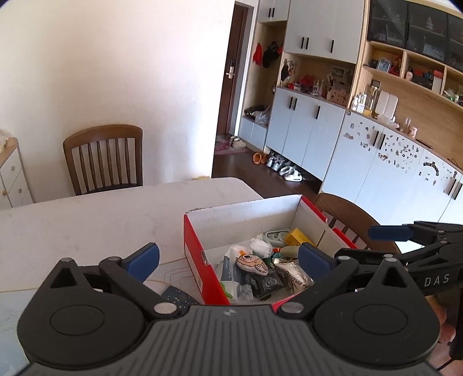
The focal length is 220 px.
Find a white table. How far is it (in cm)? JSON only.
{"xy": [86, 220], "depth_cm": 44.9}
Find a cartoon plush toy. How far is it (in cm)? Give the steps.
Pixel: (252, 264)
Endpoints: (236, 259), (268, 268)
Apparent span = sqrt((268 - 236)^2 + (268 - 259)^2) = 33 px
Real span: about 5.7 cm
Depth = focal length * real span / apparent span = 220 * 5.7 / 33 = 38.0 cm
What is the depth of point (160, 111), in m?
1.145
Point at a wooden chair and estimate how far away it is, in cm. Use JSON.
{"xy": [104, 159], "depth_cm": 105.1}
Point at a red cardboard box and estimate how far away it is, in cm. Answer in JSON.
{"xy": [240, 215], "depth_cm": 43.8}
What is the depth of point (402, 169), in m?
1.337
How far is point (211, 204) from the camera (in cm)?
59.3
